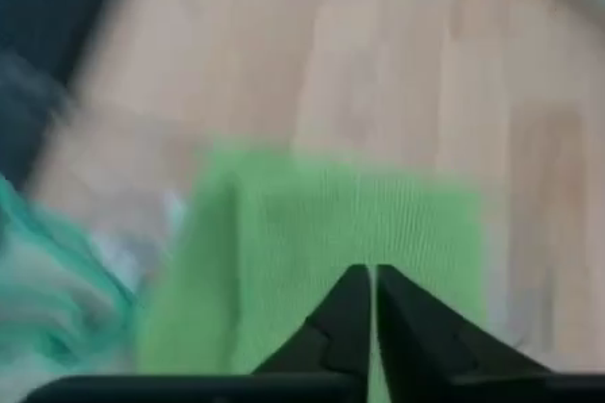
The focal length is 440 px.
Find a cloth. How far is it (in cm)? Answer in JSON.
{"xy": [295, 218], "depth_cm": 26.5}
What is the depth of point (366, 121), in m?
0.289
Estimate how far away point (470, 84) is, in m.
0.299
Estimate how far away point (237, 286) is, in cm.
24.9
